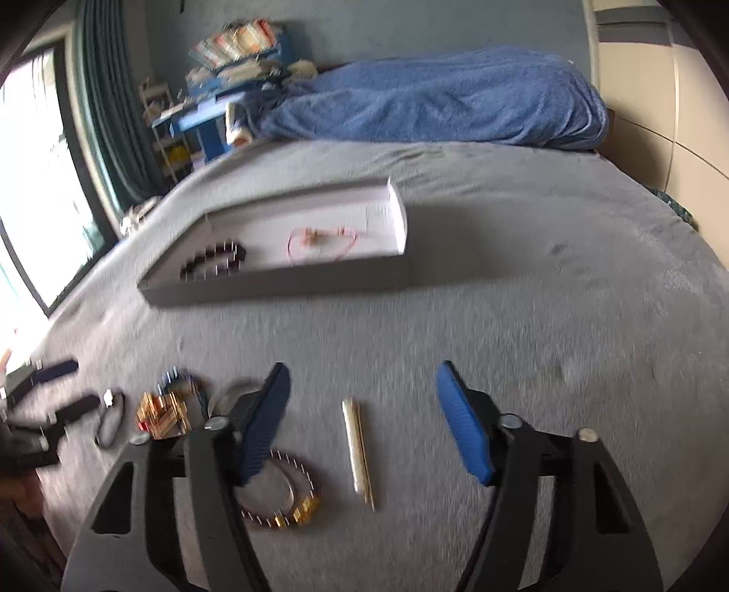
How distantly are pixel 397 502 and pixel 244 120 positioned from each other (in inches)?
46.16

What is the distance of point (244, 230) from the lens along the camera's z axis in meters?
0.372

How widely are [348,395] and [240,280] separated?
0.452 feet

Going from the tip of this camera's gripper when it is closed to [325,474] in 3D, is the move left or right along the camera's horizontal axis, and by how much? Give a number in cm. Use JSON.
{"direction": "left", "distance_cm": 2.0}

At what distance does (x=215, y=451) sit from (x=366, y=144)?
2.920 ft

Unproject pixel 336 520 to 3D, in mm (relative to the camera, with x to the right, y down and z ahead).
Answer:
(-12, 112, 110)

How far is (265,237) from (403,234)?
19.5cm

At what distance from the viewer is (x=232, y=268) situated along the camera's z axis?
0.288m

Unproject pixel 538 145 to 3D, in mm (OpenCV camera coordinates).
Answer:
(549, -475, 642)

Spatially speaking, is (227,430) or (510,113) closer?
(227,430)

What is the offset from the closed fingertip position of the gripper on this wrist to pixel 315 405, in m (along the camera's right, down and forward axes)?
(-0.030, 0.030, 0.037)

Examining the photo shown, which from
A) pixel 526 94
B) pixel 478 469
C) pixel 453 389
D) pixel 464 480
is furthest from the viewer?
pixel 526 94

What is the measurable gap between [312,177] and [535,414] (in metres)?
0.527

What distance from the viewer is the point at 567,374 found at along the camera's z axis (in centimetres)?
15.0

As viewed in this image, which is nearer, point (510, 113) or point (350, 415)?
point (350, 415)

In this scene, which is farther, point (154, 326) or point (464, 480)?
point (154, 326)

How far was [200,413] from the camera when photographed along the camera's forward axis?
16.5cm

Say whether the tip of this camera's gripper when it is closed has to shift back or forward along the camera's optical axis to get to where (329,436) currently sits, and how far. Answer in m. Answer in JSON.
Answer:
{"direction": "forward", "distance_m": 0.020}

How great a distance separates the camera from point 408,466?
12.9cm

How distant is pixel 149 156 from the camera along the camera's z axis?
4.753 ft

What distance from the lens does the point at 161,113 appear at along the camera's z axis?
1.377m

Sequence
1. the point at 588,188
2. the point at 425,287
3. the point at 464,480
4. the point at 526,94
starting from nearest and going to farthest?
the point at 464,480
the point at 425,287
the point at 588,188
the point at 526,94

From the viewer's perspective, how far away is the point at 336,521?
0.360 feet

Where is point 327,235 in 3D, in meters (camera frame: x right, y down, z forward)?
(-0.039, -0.074, 0.317)

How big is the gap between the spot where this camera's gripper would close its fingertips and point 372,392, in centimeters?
4.5

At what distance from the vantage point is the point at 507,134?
2.129ft

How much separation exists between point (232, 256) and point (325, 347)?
7.78 inches
